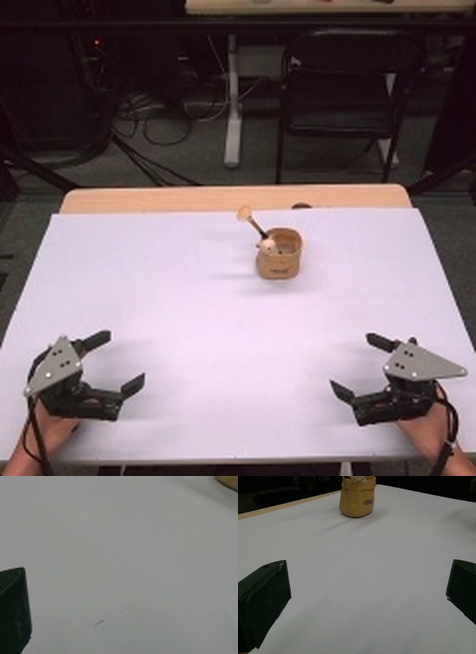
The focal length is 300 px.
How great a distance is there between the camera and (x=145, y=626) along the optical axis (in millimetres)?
168

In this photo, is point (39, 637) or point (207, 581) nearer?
point (39, 637)

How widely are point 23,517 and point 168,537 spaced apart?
11.9 cm

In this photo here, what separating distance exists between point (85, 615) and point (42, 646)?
0.029 m

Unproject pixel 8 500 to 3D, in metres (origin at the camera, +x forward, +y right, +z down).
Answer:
(0.264, -0.095, -0.056)

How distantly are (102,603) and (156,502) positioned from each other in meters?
0.126

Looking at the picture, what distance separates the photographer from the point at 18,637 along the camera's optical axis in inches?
3.24

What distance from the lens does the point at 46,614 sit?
0.175m

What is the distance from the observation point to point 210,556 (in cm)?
21.1

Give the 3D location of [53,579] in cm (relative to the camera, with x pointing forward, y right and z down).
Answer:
(19.5, -4.2, 0.9)

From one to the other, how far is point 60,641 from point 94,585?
0.043 metres

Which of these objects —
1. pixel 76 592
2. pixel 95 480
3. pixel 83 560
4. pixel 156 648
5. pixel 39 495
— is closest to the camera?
pixel 156 648

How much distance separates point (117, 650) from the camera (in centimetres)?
15.7

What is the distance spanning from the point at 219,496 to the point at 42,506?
0.164 m

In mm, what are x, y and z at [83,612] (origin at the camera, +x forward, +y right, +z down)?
(175, -20, 28)

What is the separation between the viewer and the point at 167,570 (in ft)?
0.658

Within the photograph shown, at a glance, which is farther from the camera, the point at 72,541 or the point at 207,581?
the point at 72,541

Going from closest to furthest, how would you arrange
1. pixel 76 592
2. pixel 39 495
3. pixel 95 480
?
pixel 76 592
pixel 39 495
pixel 95 480

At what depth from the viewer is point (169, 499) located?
0.884ft

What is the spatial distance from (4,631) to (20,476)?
25.5 cm

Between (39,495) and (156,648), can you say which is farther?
(39,495)

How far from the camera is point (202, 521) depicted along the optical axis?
24.4 centimetres

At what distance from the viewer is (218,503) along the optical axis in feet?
0.873
